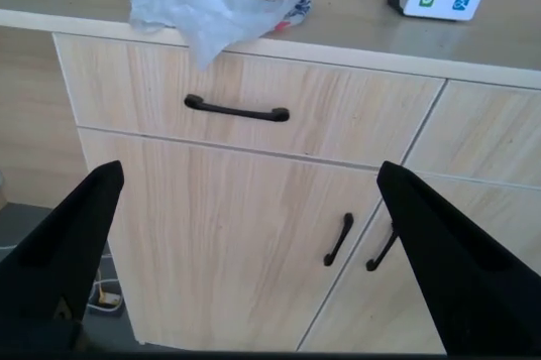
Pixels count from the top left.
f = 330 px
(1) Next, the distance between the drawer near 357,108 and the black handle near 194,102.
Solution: Approx. 19.2 centimetres.
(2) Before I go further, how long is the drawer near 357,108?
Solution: Approx. 43.1 centimetres.
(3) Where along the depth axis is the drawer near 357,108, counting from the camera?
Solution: Approx. 38.7 centimetres.
